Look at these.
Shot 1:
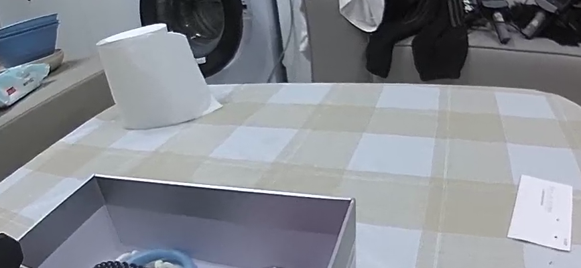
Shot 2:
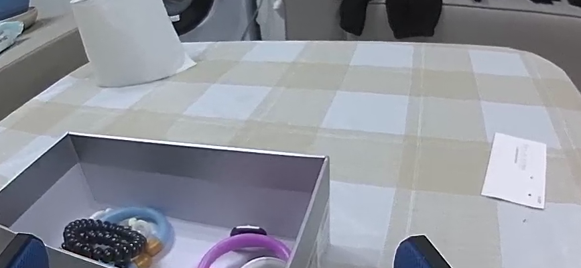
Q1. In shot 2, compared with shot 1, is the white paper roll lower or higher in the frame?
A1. higher

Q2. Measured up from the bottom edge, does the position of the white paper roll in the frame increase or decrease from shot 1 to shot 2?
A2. increase

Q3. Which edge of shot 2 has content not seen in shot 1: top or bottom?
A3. bottom

